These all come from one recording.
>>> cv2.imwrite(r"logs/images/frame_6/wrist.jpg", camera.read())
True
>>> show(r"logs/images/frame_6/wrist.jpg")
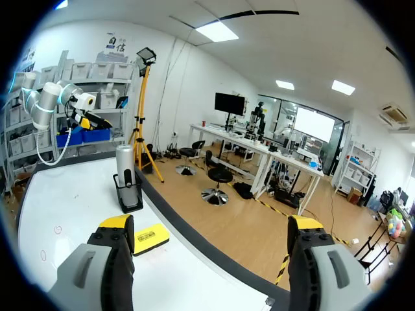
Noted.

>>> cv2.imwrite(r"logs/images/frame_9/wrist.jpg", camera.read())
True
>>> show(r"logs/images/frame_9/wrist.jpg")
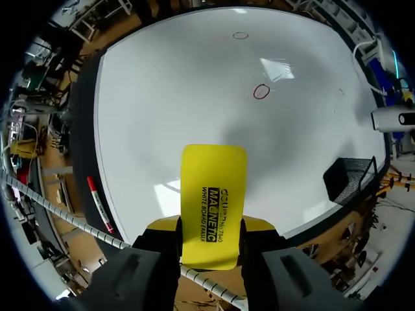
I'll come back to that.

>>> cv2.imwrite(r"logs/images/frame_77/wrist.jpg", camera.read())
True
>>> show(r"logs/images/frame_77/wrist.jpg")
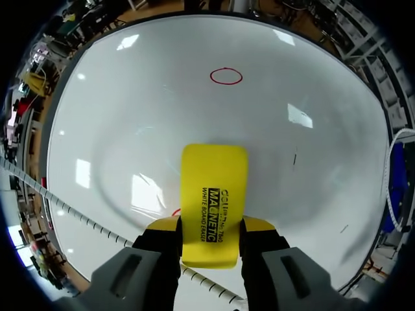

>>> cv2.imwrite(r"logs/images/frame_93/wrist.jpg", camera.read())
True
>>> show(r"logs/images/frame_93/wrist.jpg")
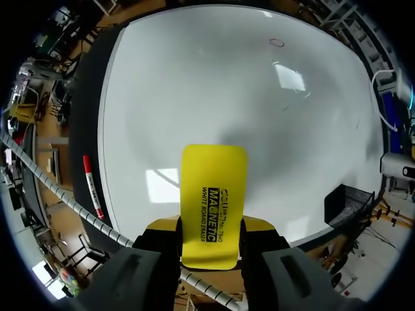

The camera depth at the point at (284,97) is 0.2 meters.
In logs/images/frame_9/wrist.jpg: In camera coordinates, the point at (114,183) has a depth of 0.2 meters.
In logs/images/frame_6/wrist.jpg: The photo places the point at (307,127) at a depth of 1.6 meters.
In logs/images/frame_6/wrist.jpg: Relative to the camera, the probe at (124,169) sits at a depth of 0.3 meters.
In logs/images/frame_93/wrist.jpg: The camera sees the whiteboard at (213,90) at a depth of 0.2 meters.
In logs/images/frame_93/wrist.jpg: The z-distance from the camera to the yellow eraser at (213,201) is 0.1 meters.
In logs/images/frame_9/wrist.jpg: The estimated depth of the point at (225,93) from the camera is 0.2 meters.
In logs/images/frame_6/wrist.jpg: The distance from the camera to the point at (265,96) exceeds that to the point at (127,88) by 3.6 meters.
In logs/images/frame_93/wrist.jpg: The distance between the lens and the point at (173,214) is 0.2 meters.
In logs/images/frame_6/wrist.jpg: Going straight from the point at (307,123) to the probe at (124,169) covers 2.1 meters.
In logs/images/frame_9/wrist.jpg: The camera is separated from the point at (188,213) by 0.1 meters.
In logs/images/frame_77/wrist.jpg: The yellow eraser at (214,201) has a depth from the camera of 0.1 meters.
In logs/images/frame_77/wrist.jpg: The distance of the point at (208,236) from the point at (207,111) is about 0.1 meters.
